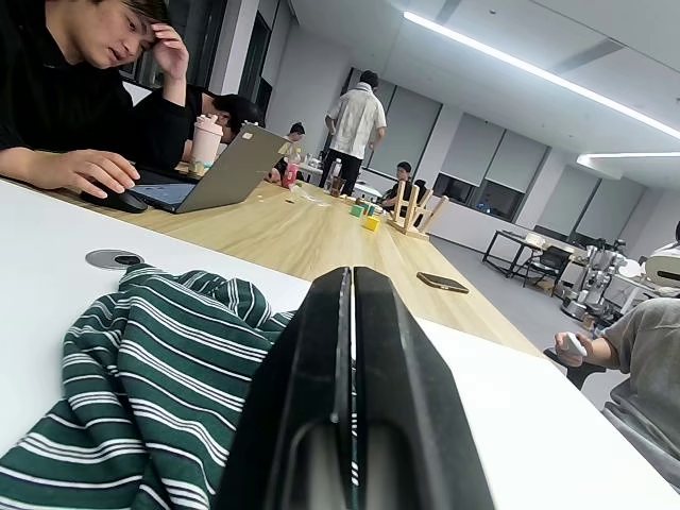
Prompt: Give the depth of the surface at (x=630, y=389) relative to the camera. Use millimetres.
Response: 885 mm.

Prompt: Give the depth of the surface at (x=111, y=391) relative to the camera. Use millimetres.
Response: 199 mm.

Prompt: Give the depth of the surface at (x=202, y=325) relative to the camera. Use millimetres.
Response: 264 mm.

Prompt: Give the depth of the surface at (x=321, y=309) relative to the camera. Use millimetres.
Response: 71 mm.

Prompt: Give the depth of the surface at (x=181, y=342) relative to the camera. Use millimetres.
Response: 245 mm.

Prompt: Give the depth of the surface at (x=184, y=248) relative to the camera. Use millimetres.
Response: 485 mm.

